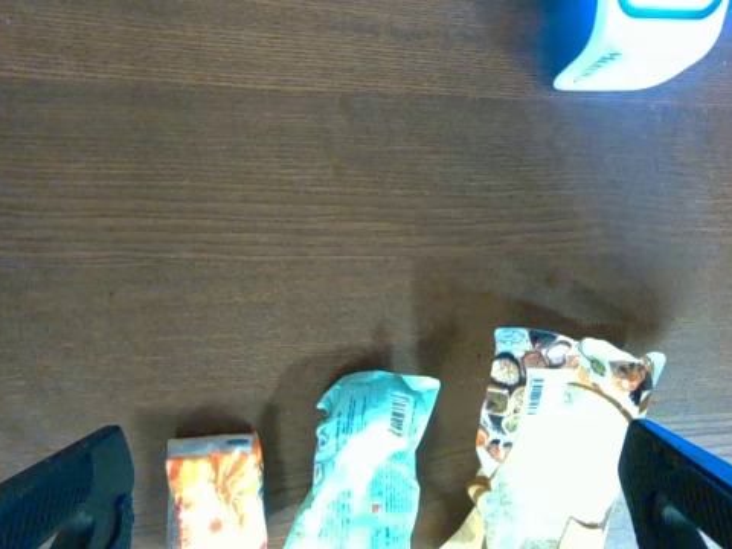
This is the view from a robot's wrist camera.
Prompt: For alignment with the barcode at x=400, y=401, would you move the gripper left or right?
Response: Pretty sure it's right.

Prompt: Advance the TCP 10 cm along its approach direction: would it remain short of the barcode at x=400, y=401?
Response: Yes.

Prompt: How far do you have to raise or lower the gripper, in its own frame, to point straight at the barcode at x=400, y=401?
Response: It's 11.9 cm down.

